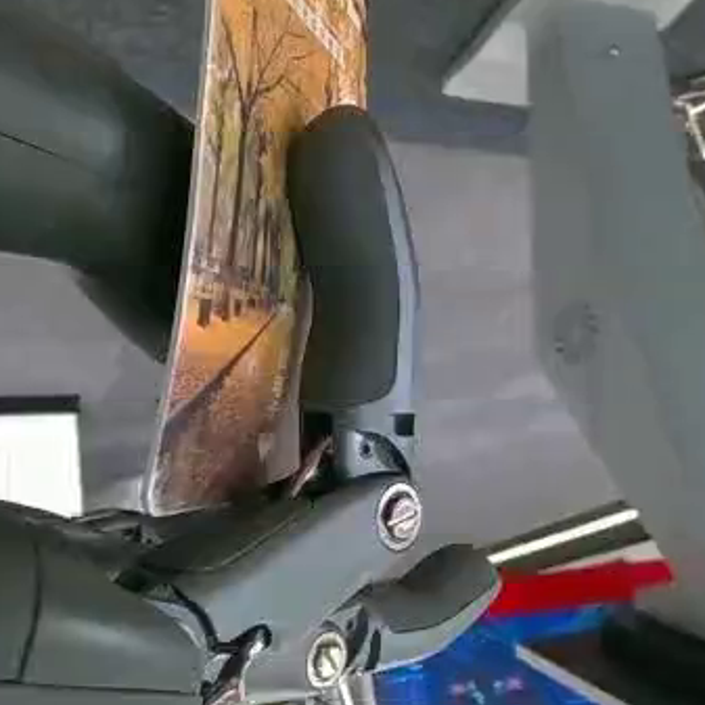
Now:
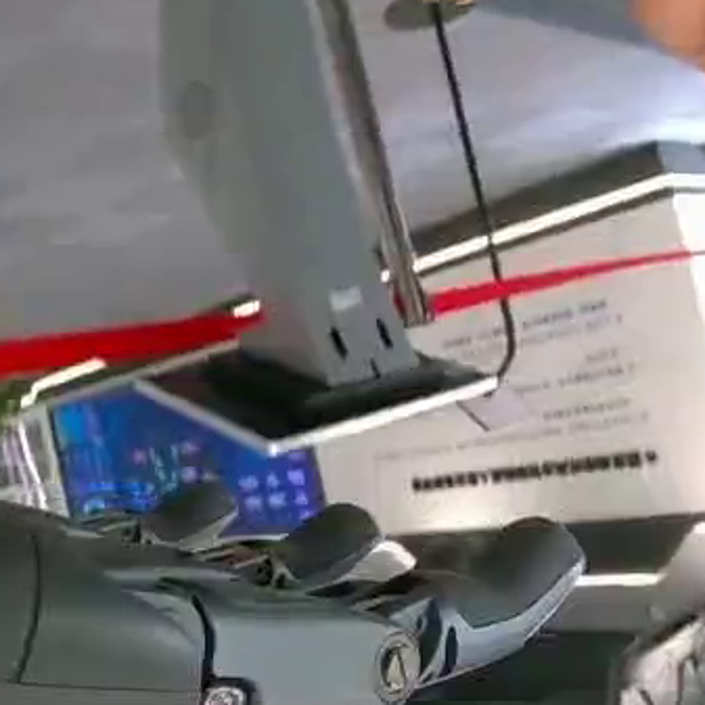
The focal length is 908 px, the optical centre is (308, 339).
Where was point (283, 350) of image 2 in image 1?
[704, 617]
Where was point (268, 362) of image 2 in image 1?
[685, 632]
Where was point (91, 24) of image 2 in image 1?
[440, 245]
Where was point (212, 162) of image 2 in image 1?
[598, 388]
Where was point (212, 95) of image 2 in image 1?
[597, 313]
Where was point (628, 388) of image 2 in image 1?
out of view
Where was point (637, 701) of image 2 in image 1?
out of view
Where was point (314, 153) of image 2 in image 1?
out of view
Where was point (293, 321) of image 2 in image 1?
out of view
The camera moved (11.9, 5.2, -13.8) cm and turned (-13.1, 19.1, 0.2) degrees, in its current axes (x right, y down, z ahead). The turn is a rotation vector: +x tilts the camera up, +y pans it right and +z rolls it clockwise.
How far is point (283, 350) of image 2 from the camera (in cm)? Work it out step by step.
Match in image 1: (704, 617)
Lens distortion: small
With the camera's turn undone = (704, 617) rotated by (13.1, -19.1, -0.2) degrees = (370, 386)
Shift in x = 370 - 283 = 87 px
Pixels from centre = 370 - 308 = 62 px
Depth = (focal length × move right - pixels from centre × move ahead) / shift = (908 × 11.9 - 62 × (-13.8)) / 87 = (10805.2 - (-855.6)) / 87 = 11660.8 / 87 = 134.0 cm
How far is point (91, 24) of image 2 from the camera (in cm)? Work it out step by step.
Match in image 1: (440, 245)
Lens distortion: small
With the camera's turn undone = (440, 245) rotated by (13.1, -19.1, -0.2) degrees = (131, 23)
Shift in x = 131 - 91 = 40 px
Pixels from centre = 131 - 308 = -177 px
Depth = (focal length × move right - pixels from centre × move ahead) / shift = (908 × 11.9 - (-177) × (-13.8)) / 40 = (10805.2 - 2442.6) / 40 = 8362.6 / 40 = 209.1 cm
